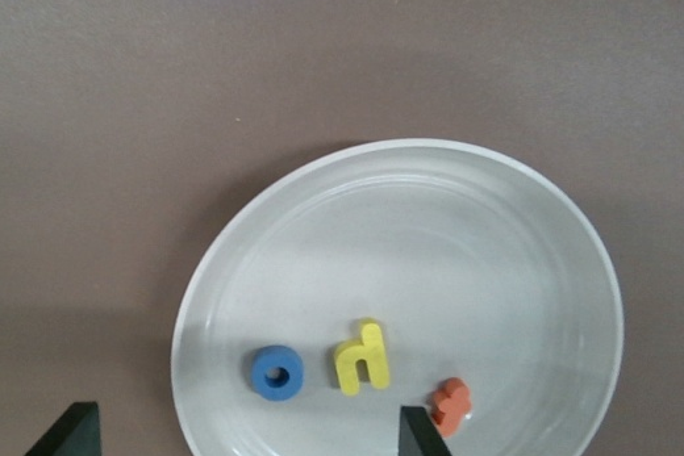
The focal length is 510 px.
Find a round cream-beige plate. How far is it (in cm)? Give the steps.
Location: (547, 245)
Edges: (174, 399), (616, 276)
Size in the image = sqrt((616 - 174)^2 + (399 - 276)^2) = 459 px
Real size: about 19.7 cm
Depth = focal length * real size / size in the image = 510 * 19.7 / 459 = 21.9 cm
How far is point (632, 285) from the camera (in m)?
0.247
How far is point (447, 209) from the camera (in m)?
0.224
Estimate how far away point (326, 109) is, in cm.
21.9
